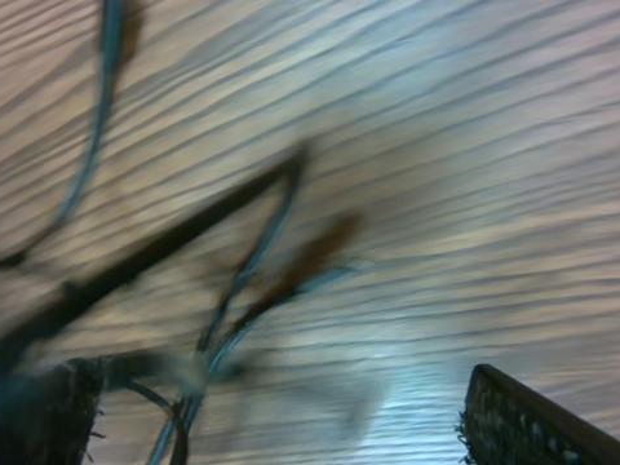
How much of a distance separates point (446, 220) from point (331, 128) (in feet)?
0.194

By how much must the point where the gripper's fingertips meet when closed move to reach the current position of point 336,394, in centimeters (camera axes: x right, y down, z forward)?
(1.7, 4.1, 10.0)

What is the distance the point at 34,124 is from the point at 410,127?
0.168 m

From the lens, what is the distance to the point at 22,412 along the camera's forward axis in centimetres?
6.8

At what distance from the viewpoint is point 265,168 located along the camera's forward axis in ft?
0.578

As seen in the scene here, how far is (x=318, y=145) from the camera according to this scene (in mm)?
171

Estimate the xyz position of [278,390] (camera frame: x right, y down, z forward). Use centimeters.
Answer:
(-1.5, 7.5, 19.9)

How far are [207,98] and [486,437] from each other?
152 mm

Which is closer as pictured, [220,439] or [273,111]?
[273,111]

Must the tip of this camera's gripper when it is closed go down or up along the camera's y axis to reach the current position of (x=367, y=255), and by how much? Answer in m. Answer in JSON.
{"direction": "up", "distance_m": 0.025}

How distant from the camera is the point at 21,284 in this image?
20.6cm

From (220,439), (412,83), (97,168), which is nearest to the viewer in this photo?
(412,83)

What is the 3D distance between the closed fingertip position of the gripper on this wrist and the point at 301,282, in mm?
91

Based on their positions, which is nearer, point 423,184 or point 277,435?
point 423,184

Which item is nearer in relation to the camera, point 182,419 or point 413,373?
point 413,373

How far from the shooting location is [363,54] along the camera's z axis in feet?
0.530

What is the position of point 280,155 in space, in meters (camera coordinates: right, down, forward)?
(-0.012, -0.032, 0.174)

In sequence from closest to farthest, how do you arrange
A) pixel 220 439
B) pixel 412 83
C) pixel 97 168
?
1. pixel 412 83
2. pixel 97 168
3. pixel 220 439

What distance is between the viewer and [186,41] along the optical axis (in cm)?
16.9

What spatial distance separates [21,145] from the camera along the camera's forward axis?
0.189 metres

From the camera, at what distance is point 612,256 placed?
16.6cm

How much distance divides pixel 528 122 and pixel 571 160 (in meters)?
0.022

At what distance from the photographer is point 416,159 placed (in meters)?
0.168

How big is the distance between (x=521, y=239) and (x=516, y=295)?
2.3 centimetres

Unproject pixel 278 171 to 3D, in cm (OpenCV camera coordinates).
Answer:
(-1.3, -2.6, 17.6)

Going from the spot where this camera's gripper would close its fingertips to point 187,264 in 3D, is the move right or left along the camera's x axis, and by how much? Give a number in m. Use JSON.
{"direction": "left", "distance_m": 0.051}

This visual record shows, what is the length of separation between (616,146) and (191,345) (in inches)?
7.65
